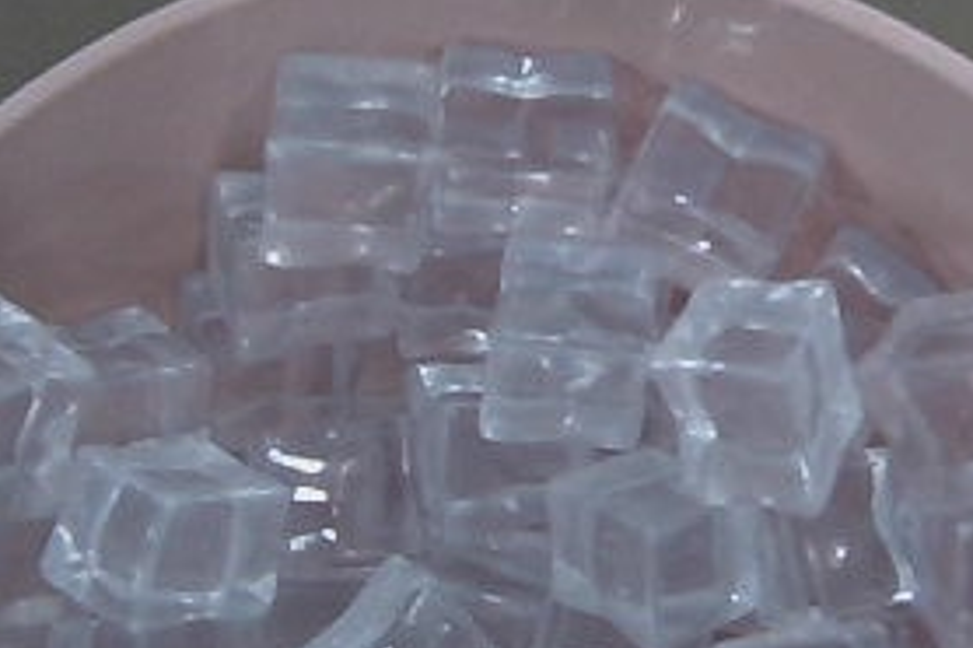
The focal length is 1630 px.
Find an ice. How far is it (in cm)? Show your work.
Pixel: (757, 380)
Edge pixels: (729, 276), (785, 508)
Size in the image = sqrt((785 - 729)^2 + (508 - 276)^2) = 239 px
True size ≈ 3.3 cm
Distance from the camera = focal length * true size / size in the image = 1630 * 3.3 / 239 = 22.5 cm
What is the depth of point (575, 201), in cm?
23.4
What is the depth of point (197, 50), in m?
0.223
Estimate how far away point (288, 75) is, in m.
0.227
